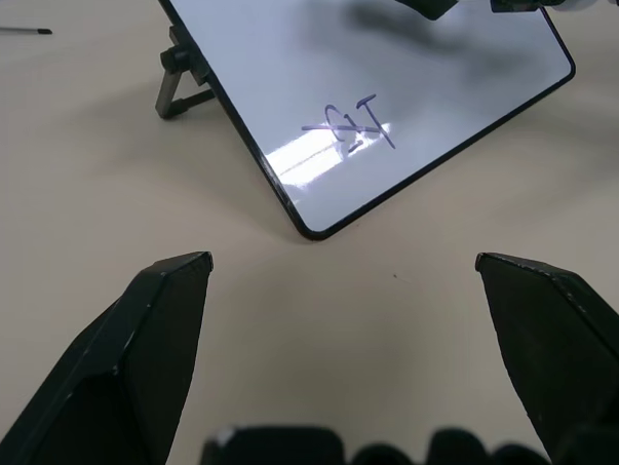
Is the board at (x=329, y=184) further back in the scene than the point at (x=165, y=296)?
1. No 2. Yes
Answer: 2. Yes
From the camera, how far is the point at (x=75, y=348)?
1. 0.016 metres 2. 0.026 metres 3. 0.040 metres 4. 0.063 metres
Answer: 4. 0.063 metres
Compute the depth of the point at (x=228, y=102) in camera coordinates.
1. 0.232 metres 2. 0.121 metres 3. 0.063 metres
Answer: 1. 0.232 metres
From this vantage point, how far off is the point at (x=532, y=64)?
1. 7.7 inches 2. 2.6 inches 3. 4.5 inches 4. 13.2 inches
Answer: 4. 13.2 inches
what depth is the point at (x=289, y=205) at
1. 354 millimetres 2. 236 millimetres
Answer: 2. 236 millimetres
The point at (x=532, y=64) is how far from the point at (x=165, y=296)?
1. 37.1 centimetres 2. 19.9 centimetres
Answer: 1. 37.1 centimetres
